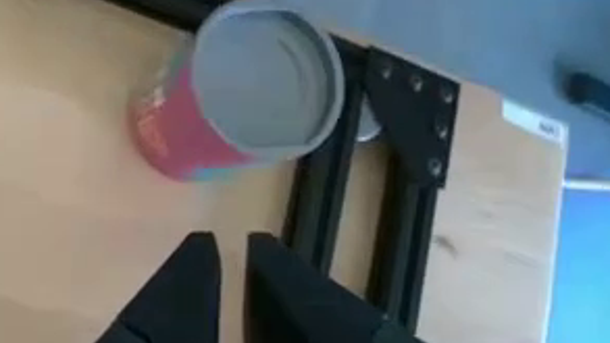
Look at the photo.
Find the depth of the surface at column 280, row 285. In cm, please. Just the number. 8.8
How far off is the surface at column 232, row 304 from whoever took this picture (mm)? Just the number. 325
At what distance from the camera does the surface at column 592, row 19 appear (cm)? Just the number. 189.3
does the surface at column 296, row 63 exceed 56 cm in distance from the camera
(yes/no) No
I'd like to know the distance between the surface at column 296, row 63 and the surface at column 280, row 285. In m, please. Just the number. 0.187
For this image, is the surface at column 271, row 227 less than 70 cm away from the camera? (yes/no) Yes
